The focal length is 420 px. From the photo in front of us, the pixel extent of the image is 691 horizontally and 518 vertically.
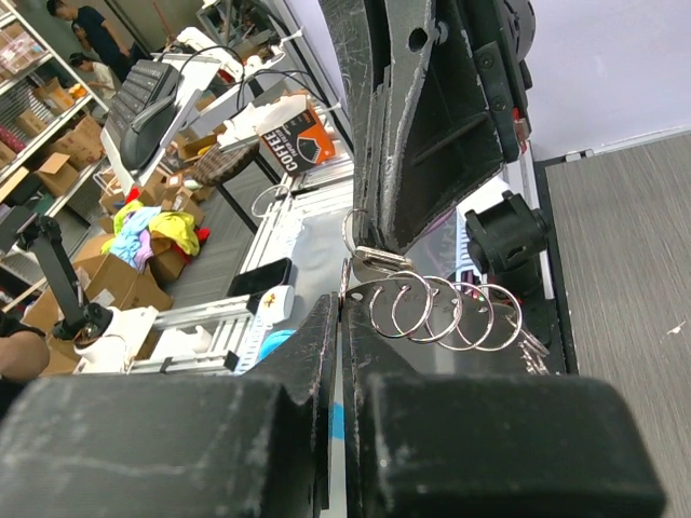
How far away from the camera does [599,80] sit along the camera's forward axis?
2.091 ft

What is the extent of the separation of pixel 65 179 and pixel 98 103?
99.0cm

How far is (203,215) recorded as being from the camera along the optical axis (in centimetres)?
304.5

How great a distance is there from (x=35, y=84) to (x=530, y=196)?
435.0 centimetres

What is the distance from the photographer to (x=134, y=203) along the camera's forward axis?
9.338ft

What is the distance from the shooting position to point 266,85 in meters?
0.699

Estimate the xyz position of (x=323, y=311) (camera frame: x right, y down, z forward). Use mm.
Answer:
(-7, 16, 126)

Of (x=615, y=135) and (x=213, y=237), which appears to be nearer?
(x=615, y=135)

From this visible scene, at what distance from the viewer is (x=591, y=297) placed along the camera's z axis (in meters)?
0.514

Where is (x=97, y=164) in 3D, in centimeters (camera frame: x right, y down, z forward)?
(-222.4, -83.8, 373.5)

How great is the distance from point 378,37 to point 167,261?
8.702ft

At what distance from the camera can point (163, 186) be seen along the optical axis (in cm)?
316.1

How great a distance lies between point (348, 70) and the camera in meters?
0.176

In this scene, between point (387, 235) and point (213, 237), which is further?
point (213, 237)

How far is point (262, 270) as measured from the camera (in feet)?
2.729

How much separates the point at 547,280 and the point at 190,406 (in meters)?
0.587

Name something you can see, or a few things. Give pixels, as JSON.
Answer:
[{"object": "keys", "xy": [528, 345]}]

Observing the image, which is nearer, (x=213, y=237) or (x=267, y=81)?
(x=267, y=81)
